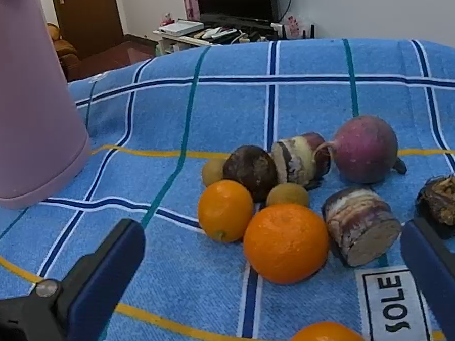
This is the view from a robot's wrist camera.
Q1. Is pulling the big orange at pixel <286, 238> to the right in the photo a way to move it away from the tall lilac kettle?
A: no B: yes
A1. B: yes

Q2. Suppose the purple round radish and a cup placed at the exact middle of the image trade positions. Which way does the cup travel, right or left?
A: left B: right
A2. B: right

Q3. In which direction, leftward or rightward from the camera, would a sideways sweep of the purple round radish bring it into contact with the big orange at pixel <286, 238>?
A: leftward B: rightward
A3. A: leftward

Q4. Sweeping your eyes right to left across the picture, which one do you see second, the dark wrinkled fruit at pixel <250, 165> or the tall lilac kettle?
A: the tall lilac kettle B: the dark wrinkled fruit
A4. A: the tall lilac kettle

